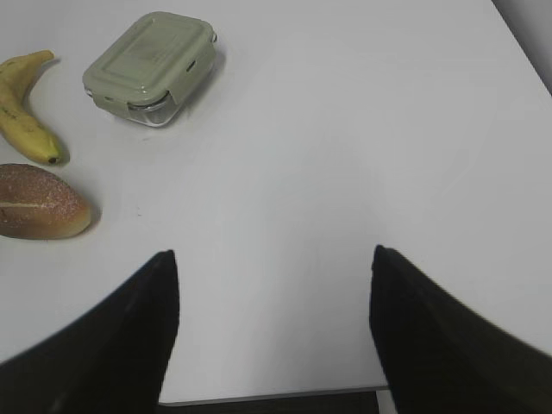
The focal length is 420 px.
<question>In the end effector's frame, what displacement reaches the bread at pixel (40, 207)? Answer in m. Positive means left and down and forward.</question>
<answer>+0.191, +0.087, +0.226</answer>
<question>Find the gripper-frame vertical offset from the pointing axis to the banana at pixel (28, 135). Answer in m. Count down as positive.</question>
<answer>+0.055</answer>
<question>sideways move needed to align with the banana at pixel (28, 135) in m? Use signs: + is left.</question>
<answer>+0.245</answer>
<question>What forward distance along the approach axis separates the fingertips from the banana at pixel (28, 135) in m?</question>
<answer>0.327</answer>
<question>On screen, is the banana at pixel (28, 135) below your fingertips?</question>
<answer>no</answer>
